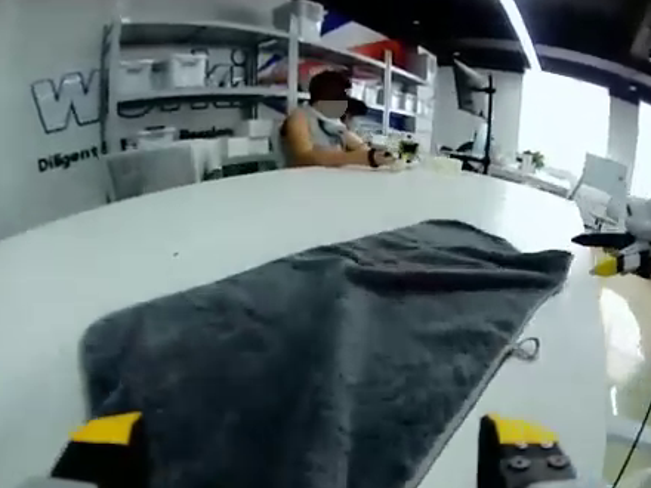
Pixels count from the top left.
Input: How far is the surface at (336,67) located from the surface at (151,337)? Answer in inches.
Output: around 164 inches
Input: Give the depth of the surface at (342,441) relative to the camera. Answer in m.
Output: around 0.17 meters
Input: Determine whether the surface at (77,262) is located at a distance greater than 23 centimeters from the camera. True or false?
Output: true
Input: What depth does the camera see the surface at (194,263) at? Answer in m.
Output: around 0.42 meters
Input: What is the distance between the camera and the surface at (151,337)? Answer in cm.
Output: around 25 centimeters
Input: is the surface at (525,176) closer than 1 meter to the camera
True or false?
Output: false
